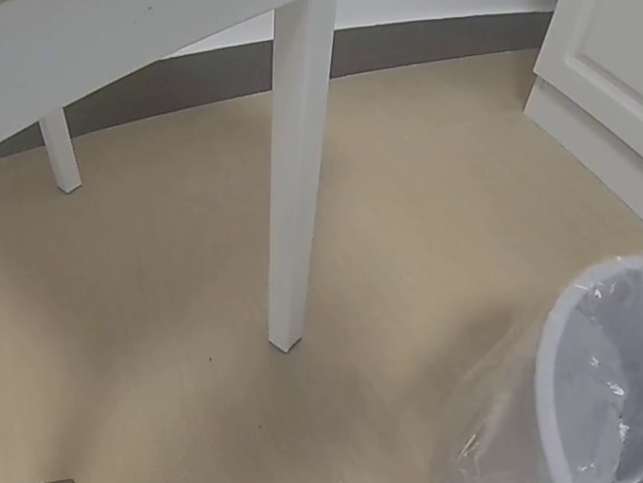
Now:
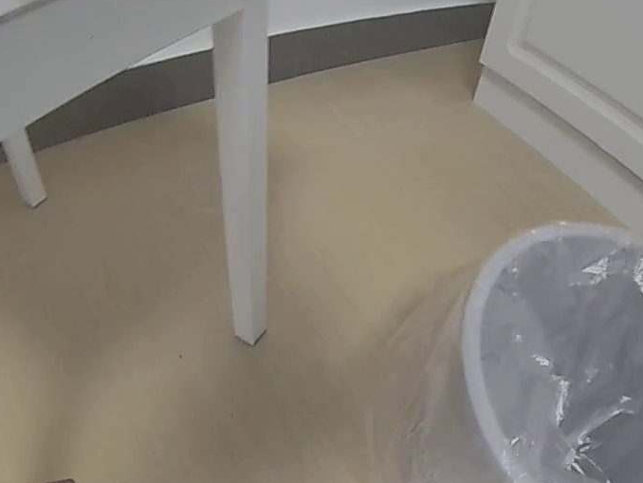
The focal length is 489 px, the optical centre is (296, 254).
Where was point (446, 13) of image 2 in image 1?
[501, 20]
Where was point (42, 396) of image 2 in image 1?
[64, 389]
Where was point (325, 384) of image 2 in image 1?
[360, 399]
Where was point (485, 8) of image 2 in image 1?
[542, 16]
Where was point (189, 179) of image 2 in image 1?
[229, 175]
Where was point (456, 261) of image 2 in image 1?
[502, 278]
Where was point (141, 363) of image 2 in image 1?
[170, 364]
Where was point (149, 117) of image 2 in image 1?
[191, 108]
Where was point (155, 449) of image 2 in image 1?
[178, 454]
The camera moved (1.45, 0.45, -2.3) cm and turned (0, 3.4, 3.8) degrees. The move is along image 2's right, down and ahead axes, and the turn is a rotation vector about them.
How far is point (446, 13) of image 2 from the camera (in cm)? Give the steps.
Same point in image 1: (501, 20)
Lens distortion: too large to triangulate
Depth ≈ 95.9 cm
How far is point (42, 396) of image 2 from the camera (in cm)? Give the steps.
Same point in image 1: (64, 389)
Lens distortion: too large to triangulate
Depth ≈ 45.3 cm
